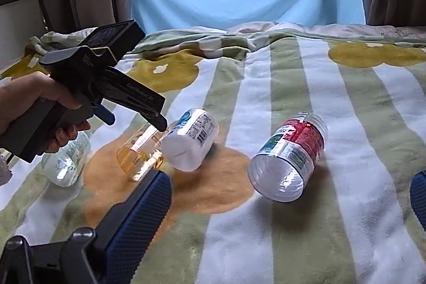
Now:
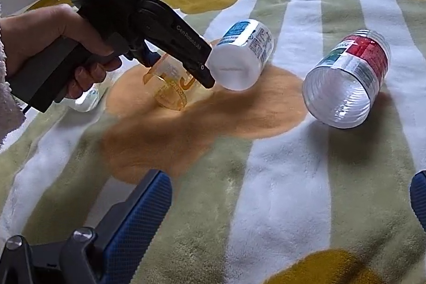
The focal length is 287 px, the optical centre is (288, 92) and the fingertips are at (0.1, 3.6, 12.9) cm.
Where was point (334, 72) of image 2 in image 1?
[272, 158]
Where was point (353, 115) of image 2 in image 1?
[291, 191]
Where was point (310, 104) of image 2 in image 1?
[255, 183]
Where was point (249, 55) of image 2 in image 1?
[192, 143]
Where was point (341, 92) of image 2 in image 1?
[279, 174]
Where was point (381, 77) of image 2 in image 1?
[316, 156]
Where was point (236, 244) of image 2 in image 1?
out of view
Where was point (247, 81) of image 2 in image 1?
[193, 165]
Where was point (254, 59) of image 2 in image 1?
[197, 146]
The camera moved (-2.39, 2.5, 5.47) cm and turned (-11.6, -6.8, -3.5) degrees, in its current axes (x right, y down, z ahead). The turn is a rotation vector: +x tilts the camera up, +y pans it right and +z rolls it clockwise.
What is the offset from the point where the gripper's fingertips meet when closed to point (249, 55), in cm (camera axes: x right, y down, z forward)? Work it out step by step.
In image 1: (192, 143)
Lens distortion: too large to triangulate
Depth by eye ~ 31.0 cm
Right of the camera = (x - centre x) * depth / focal length = (249 - 288) * 31.0 / 287 = -4.2 cm
Down from the camera = (y - centre y) * depth / focal length = (55 - 92) * 31.0 / 287 = -4.0 cm
From the fingertips = (right, down, depth) - fingertips = (-4.2, -4.0, 31.0) - (0.1, 3.6, 12.9) = (-4.3, -7.6, 18.1) cm
Between the fingers? no
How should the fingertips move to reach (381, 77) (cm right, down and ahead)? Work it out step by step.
In image 1: (316, 156)
Lens distortion: too large to triangulate
Depth by eye ~ 27.4 cm
Right of the camera ~ 9.2 cm
Down from the camera ~ -1.5 cm
From the fingertips = (right, down, depth) - fingertips = (9.2, -1.5, 27.4) - (0.1, 3.6, 12.9) = (9.1, -5.1, 14.5) cm
Between the fingers? no
